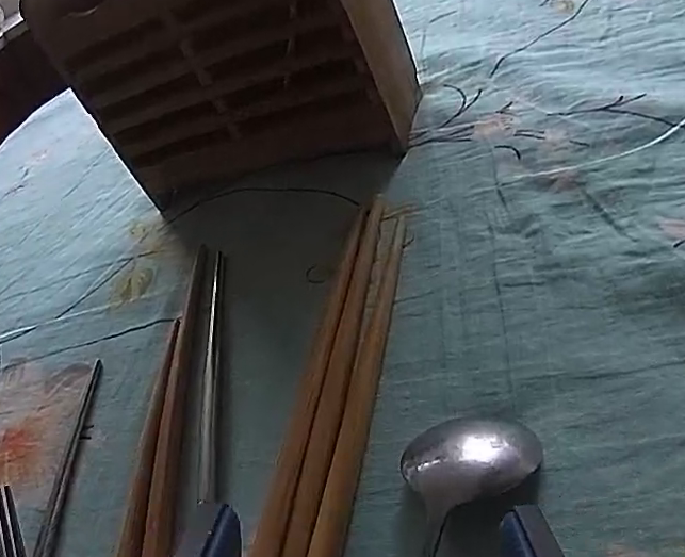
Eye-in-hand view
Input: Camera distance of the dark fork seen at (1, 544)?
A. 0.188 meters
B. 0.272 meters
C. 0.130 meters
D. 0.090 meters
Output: A
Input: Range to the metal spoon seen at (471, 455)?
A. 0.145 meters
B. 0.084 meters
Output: A
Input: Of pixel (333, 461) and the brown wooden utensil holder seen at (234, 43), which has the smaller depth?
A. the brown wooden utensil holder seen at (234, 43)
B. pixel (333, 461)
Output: B
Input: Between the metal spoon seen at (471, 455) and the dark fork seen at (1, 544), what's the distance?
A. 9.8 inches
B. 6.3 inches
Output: B
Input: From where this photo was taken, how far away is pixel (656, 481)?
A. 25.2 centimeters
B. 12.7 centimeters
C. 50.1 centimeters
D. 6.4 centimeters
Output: B
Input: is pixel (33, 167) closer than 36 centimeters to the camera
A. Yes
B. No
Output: B
